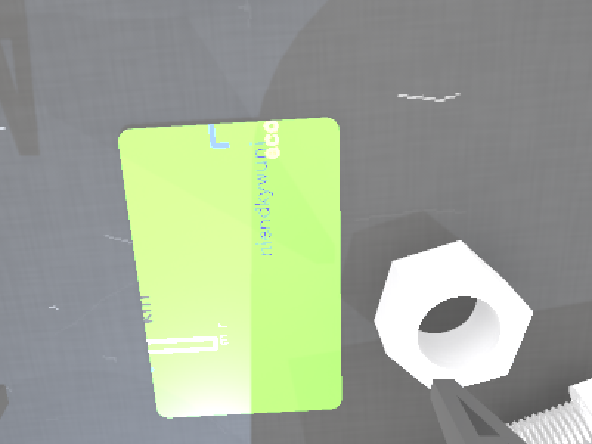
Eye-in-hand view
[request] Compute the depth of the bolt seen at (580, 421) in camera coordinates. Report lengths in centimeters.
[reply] 17
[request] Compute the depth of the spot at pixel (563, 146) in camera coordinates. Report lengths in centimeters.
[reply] 15
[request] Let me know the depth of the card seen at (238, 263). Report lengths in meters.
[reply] 0.16
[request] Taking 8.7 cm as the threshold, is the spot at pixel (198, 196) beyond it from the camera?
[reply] yes
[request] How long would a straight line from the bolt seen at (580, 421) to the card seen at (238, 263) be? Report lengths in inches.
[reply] 4
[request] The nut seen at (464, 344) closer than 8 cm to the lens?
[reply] no
